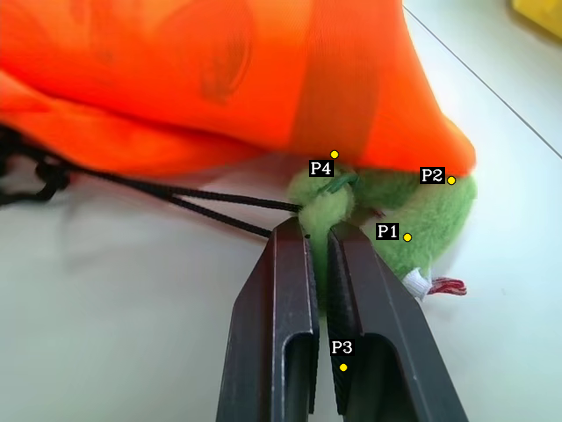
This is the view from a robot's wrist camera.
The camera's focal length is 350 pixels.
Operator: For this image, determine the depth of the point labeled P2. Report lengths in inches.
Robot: 3.9
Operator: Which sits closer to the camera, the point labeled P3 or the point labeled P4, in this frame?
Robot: point labeled P3
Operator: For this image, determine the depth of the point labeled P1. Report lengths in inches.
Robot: 3.6
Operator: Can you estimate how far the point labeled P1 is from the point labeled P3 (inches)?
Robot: 1.6
